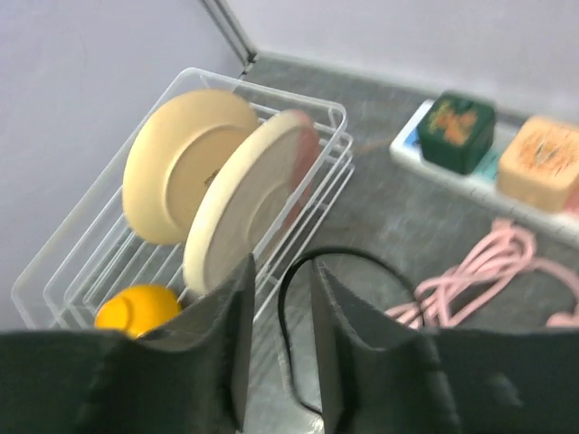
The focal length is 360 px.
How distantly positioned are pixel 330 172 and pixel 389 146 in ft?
0.270

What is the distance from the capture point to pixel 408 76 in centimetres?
49.7

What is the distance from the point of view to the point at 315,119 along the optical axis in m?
0.537

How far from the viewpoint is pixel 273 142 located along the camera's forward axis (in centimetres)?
28.7

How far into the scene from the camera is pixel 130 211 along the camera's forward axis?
35.8 centimetres

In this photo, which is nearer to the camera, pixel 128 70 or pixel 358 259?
pixel 358 259

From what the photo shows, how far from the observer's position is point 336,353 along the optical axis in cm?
6.7

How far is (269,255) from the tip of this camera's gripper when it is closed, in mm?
256

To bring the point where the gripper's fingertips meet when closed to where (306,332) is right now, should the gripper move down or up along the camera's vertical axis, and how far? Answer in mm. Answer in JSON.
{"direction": "down", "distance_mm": 109}

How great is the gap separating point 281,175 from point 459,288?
193 millimetres

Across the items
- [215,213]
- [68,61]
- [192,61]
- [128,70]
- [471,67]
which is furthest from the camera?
[192,61]

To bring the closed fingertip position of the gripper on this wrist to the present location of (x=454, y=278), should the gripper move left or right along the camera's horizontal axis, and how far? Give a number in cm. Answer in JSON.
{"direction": "right", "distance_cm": 14.8}

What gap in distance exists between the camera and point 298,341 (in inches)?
15.73

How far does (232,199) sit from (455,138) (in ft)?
0.705

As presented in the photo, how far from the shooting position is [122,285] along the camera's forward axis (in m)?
0.554

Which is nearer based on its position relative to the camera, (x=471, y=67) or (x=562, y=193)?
(x=562, y=193)

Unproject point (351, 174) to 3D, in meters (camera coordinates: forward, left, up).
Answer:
(0.463, -0.083, 0.057)

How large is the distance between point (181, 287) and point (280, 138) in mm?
303

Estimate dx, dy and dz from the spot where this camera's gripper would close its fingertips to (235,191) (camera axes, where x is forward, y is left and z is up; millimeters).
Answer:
(123, 38, 41)

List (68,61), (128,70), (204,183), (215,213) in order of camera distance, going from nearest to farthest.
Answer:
(215,213) → (204,183) → (68,61) → (128,70)

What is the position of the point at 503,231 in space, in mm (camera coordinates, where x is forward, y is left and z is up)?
(322, -198, -12)

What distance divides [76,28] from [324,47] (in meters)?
0.365

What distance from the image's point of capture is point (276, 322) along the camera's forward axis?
0.420 meters

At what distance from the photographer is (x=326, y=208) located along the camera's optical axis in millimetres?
456

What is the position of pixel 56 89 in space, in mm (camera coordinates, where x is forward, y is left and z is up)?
(510, 337, 186)

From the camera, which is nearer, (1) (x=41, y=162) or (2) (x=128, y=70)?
(1) (x=41, y=162)

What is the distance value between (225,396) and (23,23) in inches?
22.91
